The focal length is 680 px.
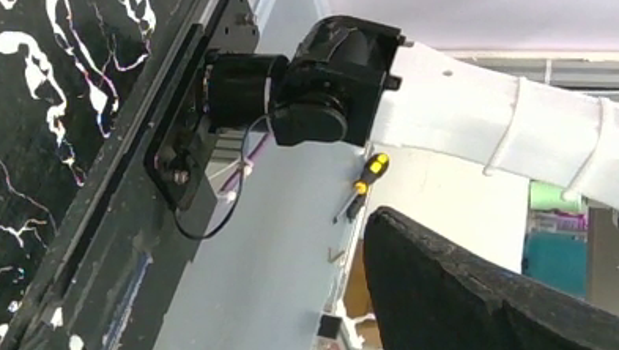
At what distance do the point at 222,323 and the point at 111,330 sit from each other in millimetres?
186

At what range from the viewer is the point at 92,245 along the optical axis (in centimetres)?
42.5

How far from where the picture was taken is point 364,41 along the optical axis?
1.609 feet

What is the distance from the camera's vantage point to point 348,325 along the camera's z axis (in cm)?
96.9

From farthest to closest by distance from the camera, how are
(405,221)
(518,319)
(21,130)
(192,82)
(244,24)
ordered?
(244,24) > (192,82) > (21,130) > (405,221) > (518,319)

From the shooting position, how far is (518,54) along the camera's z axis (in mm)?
829

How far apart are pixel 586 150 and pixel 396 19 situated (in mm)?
422

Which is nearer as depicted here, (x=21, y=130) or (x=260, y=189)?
(x=21, y=130)

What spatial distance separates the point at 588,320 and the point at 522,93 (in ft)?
1.314

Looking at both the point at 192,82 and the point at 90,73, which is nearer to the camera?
the point at 90,73

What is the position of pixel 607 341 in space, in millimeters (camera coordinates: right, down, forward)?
(32, 18, 82)

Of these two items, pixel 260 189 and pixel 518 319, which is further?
pixel 260 189

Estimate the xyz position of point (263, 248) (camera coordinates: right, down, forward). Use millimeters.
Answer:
(-49, 74, 706)

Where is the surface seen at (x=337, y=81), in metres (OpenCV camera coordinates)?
(0.018, -0.064, 0.471)

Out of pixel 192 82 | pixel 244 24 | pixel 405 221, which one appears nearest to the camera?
pixel 405 221

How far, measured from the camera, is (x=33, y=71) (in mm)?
353

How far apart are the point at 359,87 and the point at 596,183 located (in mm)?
160

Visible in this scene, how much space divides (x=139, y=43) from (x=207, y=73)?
8.0cm

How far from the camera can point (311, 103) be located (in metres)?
0.476

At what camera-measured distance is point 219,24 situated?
1.802ft

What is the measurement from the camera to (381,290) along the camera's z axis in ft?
0.468

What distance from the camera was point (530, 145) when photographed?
1.543 feet

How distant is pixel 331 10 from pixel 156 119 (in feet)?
1.395
